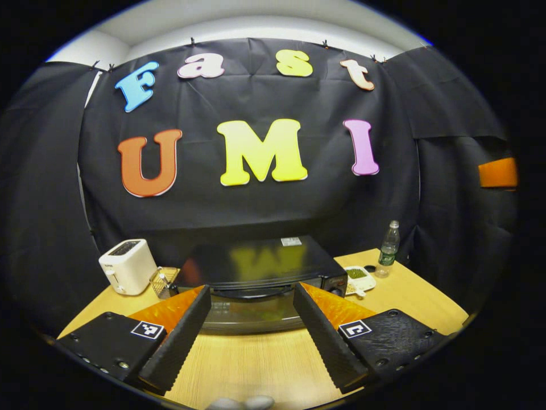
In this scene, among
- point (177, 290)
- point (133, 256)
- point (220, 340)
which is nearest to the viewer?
point (177, 290)

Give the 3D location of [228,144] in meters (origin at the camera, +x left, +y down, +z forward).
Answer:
(0.161, -0.261, 0.634)

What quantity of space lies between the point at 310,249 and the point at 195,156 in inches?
21.17

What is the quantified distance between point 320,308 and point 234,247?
0.36m

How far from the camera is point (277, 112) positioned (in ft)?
2.19

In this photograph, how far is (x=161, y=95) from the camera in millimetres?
550

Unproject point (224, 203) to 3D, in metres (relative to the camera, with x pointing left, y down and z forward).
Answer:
(0.177, -0.009, 0.643)

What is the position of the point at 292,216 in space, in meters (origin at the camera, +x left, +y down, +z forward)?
(-0.074, 0.050, 0.691)

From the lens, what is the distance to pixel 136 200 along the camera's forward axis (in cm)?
57.2

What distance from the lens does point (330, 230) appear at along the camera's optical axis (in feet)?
2.40

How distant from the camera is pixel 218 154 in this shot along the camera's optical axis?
629 mm

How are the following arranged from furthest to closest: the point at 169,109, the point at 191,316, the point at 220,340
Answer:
1. the point at 169,109
2. the point at 220,340
3. the point at 191,316

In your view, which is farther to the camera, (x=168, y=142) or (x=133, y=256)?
(x=168, y=142)

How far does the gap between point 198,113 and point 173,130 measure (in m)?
0.13

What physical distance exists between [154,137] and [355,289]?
0.94 m

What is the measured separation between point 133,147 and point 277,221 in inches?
27.37

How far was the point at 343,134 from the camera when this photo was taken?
69.3 centimetres

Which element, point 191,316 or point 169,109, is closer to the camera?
point 191,316

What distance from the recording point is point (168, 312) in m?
0.08

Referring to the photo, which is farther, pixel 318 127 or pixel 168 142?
pixel 318 127

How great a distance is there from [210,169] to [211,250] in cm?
35.5

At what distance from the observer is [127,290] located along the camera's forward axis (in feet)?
1.18

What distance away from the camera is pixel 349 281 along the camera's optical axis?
48.0 cm
